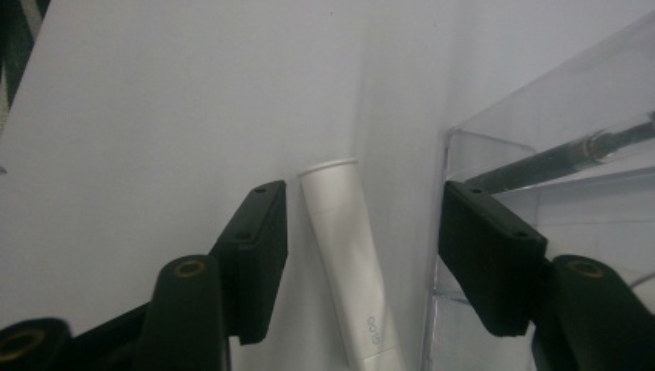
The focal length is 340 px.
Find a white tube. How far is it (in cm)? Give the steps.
Pixel: (331, 181)
Endpoints: (327, 275), (377, 263)
Size in pixels = sqrt((377 - 327)^2 + (275 - 263)^2) = 51 px
Real size: about 2.0 cm
Distance from the camera = focal length * real size / size in pixels = 340 * 2.0 / 51 = 13.3 cm
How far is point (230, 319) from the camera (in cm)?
7.1
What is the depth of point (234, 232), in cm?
7.4
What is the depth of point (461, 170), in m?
0.157
